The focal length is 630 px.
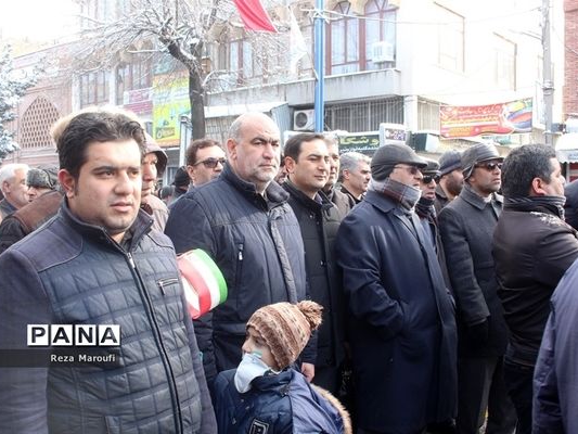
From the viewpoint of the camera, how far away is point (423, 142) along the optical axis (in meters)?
18.9

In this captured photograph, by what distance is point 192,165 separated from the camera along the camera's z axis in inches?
210

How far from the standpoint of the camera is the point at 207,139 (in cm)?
538

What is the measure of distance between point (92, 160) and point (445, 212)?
3.06 metres

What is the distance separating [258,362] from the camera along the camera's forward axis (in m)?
2.64

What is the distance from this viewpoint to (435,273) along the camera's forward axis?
3901 mm

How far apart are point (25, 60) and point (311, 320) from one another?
25105mm

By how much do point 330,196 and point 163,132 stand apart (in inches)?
750

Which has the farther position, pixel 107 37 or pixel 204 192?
pixel 107 37

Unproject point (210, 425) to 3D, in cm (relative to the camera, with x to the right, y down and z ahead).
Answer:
(-28, 76, 227)

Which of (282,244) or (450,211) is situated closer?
(282,244)

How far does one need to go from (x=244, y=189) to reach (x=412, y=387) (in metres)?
1.57

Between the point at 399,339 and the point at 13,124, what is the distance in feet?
91.4

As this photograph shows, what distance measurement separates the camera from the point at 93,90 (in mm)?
26175

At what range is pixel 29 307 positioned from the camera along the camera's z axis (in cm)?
181

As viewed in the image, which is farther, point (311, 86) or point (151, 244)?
point (311, 86)

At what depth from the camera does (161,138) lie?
2345 cm

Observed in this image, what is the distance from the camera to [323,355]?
3858 millimetres

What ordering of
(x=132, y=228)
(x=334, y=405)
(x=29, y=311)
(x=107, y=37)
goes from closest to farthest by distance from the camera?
(x=29, y=311) → (x=132, y=228) → (x=334, y=405) → (x=107, y=37)

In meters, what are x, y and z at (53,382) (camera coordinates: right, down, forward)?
(-0.70, 0.49, 1.87)

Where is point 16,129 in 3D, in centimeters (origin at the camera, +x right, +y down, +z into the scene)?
(-1222, -392, 2822)

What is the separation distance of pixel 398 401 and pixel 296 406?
4.38 feet

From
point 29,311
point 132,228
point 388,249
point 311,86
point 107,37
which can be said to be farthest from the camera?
point 311,86
